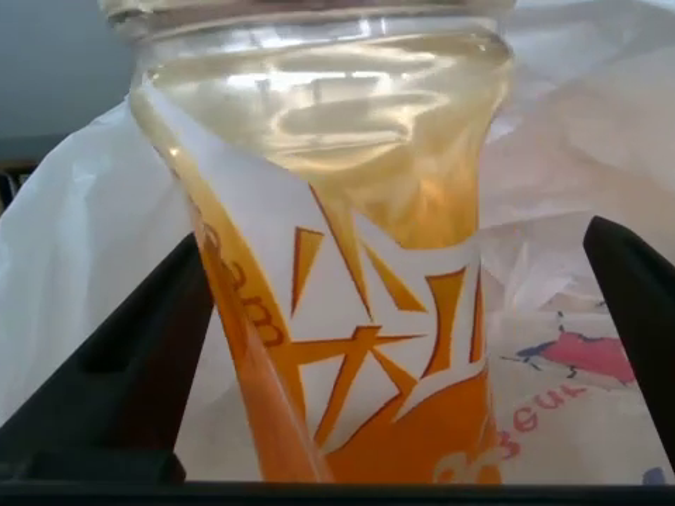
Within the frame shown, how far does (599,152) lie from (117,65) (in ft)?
1.019

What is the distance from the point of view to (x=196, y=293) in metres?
0.101

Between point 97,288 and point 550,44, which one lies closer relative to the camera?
point 97,288

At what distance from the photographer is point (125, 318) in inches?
3.43

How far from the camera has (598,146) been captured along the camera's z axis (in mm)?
194

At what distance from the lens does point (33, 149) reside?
0.353 metres

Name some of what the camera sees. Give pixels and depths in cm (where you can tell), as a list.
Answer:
- bottle (335,211)
- bag (660,169): 18.5 cm

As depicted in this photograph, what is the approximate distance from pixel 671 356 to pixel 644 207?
15.7 centimetres

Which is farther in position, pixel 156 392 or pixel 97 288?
pixel 97 288

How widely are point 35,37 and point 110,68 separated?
5.5 cm

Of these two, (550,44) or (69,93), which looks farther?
(69,93)

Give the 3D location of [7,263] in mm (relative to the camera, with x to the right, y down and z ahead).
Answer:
(-69, 2, 103)

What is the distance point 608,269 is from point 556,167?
125 mm

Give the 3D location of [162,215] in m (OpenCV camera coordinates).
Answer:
(-0.051, -0.011, 0.141)

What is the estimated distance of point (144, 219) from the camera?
13.4 cm

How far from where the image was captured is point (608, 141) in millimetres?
189

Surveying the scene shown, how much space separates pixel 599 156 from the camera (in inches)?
7.83

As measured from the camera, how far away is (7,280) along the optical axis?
0.101 metres
